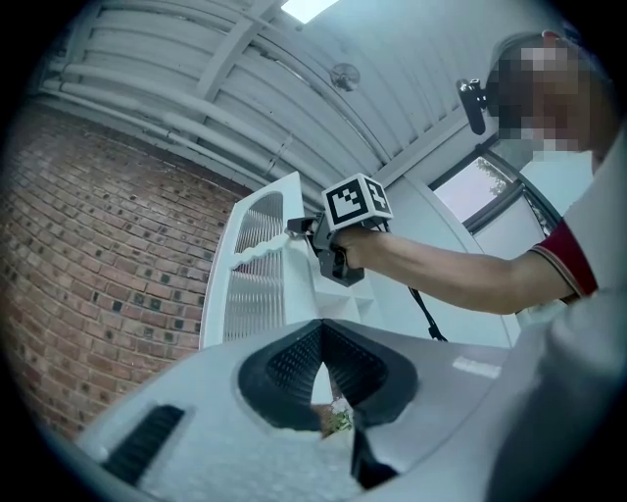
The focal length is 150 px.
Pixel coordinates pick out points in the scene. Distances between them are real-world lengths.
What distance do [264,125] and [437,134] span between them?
5.866ft

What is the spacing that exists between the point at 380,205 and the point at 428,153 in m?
1.86

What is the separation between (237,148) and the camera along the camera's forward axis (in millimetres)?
873

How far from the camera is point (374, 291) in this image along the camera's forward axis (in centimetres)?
137.7

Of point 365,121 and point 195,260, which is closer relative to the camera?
point 195,260

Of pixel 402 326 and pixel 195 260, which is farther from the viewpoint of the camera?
pixel 402 326

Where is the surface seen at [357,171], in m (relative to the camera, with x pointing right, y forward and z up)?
(0.462, 1.564, 0.899)

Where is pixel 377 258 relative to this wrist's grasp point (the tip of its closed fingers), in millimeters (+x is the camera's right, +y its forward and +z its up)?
(74, 81, 41)

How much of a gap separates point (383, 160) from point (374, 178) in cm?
24.1

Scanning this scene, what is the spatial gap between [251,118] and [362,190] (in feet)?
4.87

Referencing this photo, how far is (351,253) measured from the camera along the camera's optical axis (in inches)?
8.61

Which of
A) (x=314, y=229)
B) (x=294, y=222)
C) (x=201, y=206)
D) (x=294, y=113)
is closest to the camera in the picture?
(x=314, y=229)

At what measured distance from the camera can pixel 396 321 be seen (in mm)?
1140

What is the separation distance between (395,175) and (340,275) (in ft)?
5.60

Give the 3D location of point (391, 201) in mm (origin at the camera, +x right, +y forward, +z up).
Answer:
(830, 1515, 531)

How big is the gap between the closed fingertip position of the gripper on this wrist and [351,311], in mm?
768

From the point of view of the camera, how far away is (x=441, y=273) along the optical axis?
144 millimetres

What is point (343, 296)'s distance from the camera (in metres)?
0.80

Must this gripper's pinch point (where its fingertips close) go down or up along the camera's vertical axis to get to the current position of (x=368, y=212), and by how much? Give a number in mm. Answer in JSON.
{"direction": "up", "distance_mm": 100}

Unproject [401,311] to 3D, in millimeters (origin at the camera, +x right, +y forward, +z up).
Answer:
(736, 1140, -546)

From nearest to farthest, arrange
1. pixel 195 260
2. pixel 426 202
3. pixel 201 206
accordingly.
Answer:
pixel 195 260 → pixel 201 206 → pixel 426 202

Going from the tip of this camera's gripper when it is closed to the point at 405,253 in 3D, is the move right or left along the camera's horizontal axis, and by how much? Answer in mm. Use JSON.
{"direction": "right", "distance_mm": 100}

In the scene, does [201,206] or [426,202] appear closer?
[201,206]

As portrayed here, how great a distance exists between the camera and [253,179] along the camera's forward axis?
110.2cm

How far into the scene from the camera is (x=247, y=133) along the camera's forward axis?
804mm

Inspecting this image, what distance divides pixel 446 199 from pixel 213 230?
90.28 inches

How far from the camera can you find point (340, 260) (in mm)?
238
